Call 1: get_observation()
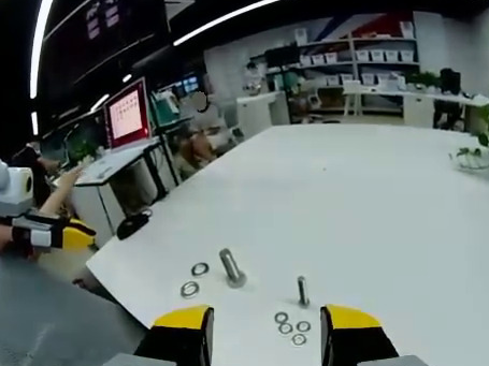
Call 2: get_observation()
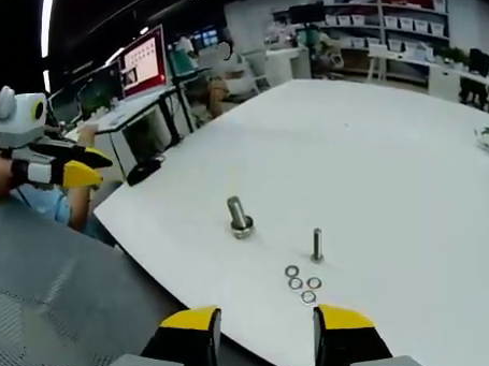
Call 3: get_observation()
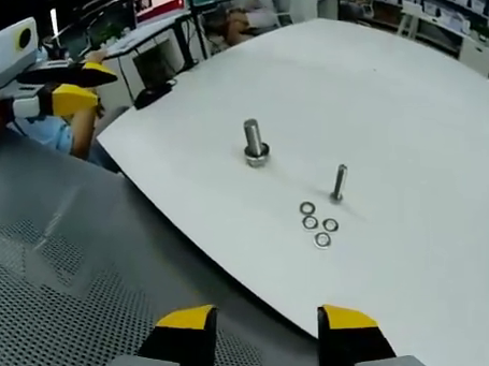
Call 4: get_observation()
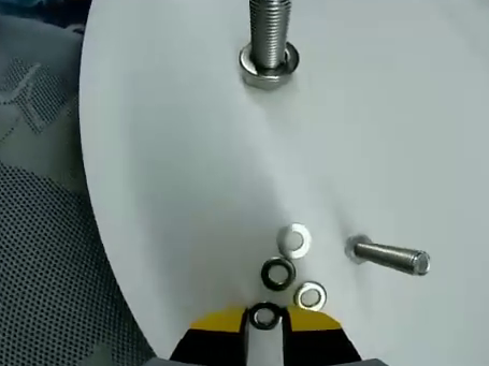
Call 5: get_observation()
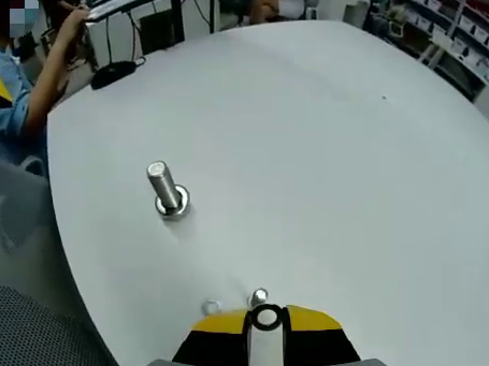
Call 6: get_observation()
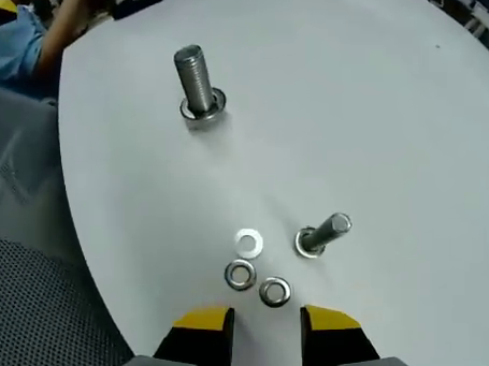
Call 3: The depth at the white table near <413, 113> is 13.8 inches.
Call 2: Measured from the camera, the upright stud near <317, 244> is 10.2 inches away.
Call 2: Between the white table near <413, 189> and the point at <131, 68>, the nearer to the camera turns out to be the white table near <413, 189>.
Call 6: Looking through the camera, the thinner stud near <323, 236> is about 3.9 inches away.
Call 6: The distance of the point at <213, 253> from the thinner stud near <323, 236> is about 2.9 inches.
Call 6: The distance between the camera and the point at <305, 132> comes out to 6.8 inches.
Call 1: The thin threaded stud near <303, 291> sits 10.3 inches from the camera.
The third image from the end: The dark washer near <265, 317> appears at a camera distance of 4.5 inches.
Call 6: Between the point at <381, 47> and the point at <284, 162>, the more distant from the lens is the point at <381, 47>.
